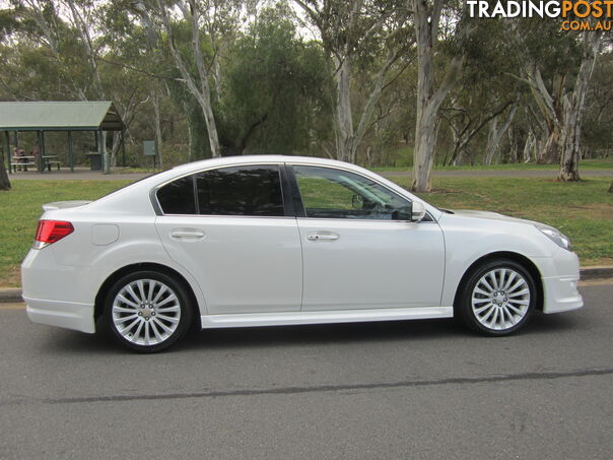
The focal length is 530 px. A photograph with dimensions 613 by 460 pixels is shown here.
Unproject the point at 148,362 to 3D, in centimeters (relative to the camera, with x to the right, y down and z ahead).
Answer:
(-130, 109, 434)

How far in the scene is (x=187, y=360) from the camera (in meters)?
4.37

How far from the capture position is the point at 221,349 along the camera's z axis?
183 inches

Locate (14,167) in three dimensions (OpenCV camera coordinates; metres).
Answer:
(-15.62, -3.37, 28.21)

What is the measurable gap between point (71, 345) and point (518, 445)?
3755mm

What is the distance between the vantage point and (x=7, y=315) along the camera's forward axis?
561 cm

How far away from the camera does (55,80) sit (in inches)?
1712

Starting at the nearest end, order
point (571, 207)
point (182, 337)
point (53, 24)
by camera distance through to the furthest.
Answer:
1. point (182, 337)
2. point (571, 207)
3. point (53, 24)

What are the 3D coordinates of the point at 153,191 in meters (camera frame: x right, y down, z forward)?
(-1.32, -0.33, 4.55)

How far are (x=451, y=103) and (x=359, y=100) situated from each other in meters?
8.32

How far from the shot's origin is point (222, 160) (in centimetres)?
478

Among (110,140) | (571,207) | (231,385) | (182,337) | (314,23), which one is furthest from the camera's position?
(110,140)

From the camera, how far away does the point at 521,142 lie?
199 ft

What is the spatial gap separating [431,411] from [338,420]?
24.9 inches

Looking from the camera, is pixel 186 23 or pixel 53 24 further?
pixel 53 24

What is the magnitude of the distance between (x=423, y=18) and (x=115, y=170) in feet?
67.6

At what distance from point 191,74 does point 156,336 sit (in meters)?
23.1

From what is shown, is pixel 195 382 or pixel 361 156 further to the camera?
pixel 361 156

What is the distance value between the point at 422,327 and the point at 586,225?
639 centimetres

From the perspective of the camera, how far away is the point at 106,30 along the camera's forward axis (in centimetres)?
3225

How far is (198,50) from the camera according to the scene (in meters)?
20.7

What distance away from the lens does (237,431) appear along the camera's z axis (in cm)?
326

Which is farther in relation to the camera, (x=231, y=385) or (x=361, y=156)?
(x=361, y=156)
